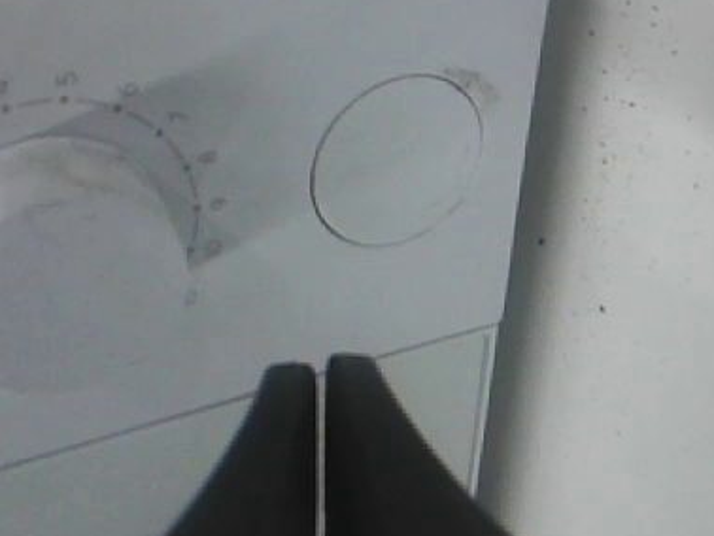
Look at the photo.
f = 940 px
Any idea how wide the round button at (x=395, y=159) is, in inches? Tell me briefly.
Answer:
The round button at (x=395, y=159) measures 1.3 inches across.
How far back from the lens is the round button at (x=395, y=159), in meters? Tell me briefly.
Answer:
The range from the camera to the round button at (x=395, y=159) is 0.163 meters.
